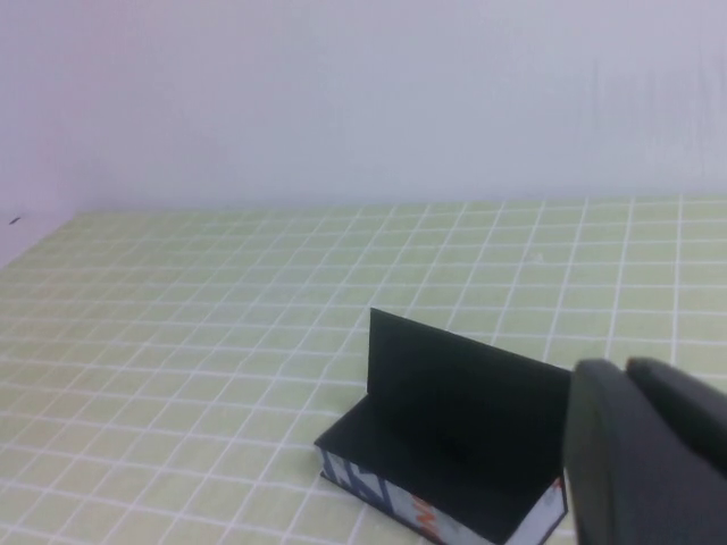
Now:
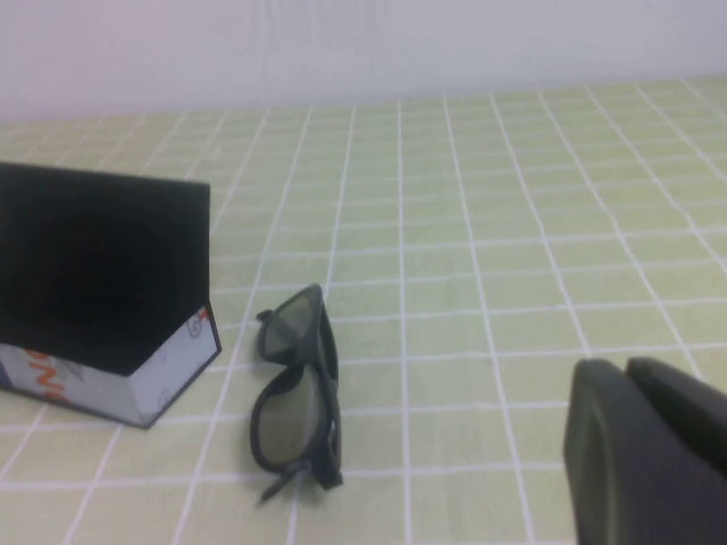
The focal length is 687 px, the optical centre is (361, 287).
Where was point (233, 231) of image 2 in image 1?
[563, 359]
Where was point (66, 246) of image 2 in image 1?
[440, 403]
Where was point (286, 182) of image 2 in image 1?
[612, 301]
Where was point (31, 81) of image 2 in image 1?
[375, 178]
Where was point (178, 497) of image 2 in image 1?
out of view
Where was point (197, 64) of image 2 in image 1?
[522, 165]
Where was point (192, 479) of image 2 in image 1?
out of view
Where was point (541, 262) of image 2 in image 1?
out of view
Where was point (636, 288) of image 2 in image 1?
out of view
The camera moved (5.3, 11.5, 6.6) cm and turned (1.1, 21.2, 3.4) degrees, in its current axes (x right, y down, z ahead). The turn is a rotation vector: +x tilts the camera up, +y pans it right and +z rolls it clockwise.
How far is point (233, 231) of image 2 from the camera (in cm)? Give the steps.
In image 1: (563, 359)
Lens distortion: small
Corrected for the turn = (563, 359) rotated by (-1.1, -21.2, -3.4) degrees = (308, 365)
Parallax in y = 365 - 231 = 134 px
Pixels from centre = 365 - 287 = 78 px
Depth = (focal length * move down - pixels from centre * move ahead) / parallax = (687 * 11.5 - 78 * 6.6) / 134 = (7900.5 - 514.8) / 134 = 7385.7 / 134 = 55.1 cm
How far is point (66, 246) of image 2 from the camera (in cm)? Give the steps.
In image 1: (440, 403)
Lens distortion: small
Corrected for the turn = (440, 403) rotated by (-1.1, -21.2, -3.4) degrees = (189, 423)
Parallax in y = 423 - 246 = 177 px
Pixels from centre = 423 - 287 = 136 px
Depth = (focal length * move down - pixels from centre * move ahead) / parallax = (687 * 11.5 - 136 * 6.6) / 177 = (7900.5 - 897.6) / 177 = 7002.9 / 177 = 39.6 cm
